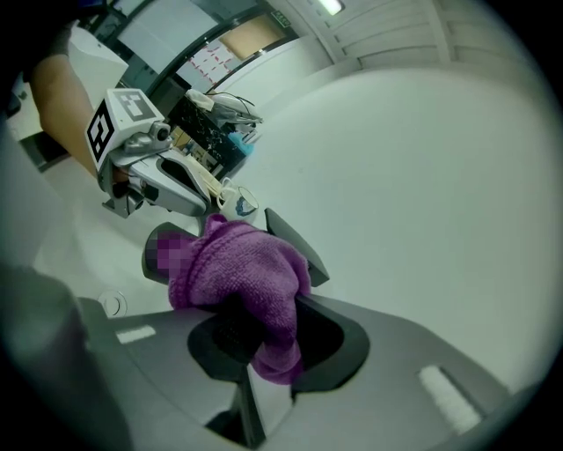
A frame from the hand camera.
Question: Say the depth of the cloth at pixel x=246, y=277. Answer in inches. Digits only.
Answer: 3.0

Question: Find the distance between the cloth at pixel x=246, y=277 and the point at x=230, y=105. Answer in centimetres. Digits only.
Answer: 119.7

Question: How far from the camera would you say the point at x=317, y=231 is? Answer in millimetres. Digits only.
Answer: 219

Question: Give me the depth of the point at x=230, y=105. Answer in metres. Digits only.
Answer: 0.753

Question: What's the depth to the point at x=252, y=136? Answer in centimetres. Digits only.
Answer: 108.2

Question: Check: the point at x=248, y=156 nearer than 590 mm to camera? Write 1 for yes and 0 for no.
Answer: 0

